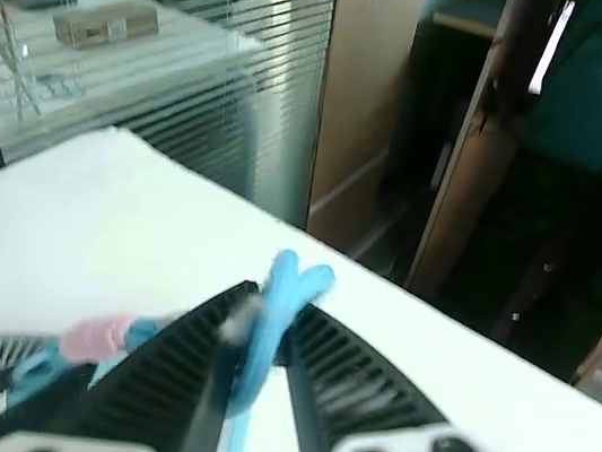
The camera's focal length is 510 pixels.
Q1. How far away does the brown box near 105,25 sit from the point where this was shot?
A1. 28.7 inches

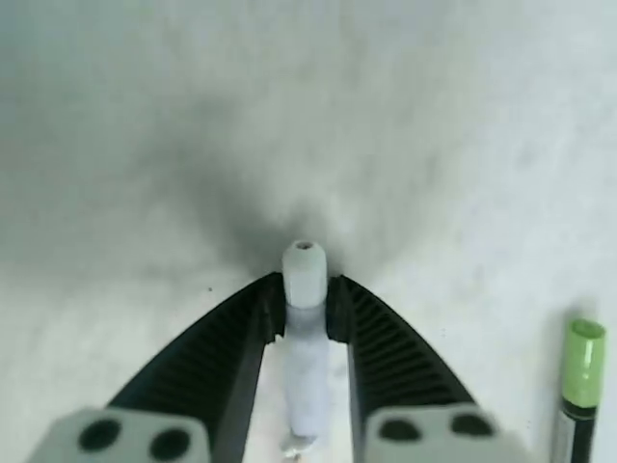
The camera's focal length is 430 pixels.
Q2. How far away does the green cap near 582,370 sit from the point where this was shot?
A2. 6.0 inches

